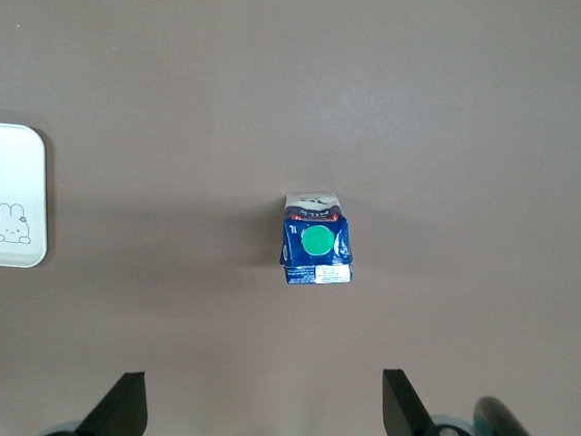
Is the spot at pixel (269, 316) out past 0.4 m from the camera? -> yep
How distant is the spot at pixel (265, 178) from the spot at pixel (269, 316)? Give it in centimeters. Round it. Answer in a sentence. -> Measured point to point, the spot at pixel (269, 316) and the spot at pixel (265, 178) are 22 cm apart.
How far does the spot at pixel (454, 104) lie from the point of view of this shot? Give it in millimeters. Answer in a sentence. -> The spot at pixel (454, 104) sits 604 mm from the camera.
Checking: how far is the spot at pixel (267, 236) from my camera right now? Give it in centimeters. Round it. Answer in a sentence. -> The distance between the lens and the spot at pixel (267, 236) is 63 cm.
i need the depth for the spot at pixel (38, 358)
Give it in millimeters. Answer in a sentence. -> The spot at pixel (38, 358) lies at roughly 664 mm from the camera.
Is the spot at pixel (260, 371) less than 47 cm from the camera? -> nope
